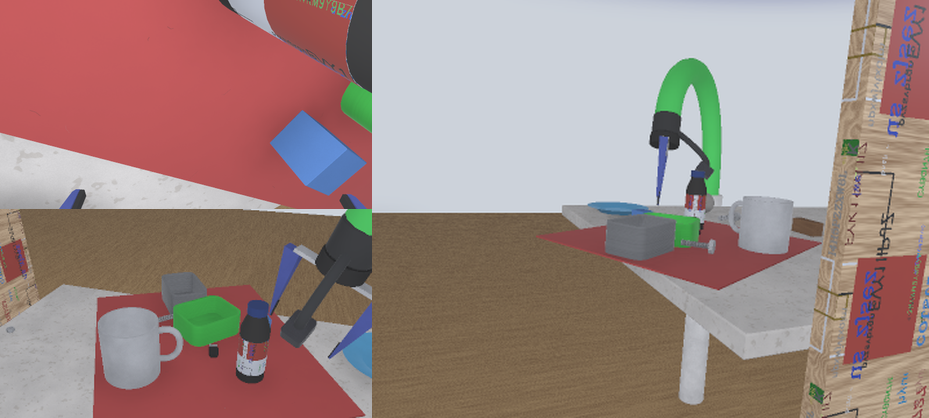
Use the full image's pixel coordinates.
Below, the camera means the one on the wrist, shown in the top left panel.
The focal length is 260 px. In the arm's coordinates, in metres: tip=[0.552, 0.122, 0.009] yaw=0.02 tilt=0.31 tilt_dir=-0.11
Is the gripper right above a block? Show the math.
Block: pixel (316, 154)
Where the gripper would land: (181, 124)
Gap right in the image: about 0.076 m
Gap up in the image: about -0.017 m
Image right, in the arm's axes = (cos(yaw), sin(yaw)) = (cos(0.02), sin(0.02)) = (1.000, 0.020)
Image up, in the arm's axes = (-sin(yaw), cos(yaw)) = (-0.020, 1.000)
Move = gap right * image right + gap up * image up = 0.076 * (1.000, 0.020) + (-0.017) * (-0.020, 1.000) = (0.076, -0.015) m
New position = tip + move = (0.552, 0.122) + (0.076, -0.015) = (0.628, 0.107) m
Length of the move = sqrt(0.076^2 + (-0.015)^2) = 0.077 m
Lined up (within 0.02 m)? 0.077 >= 0.02, so no
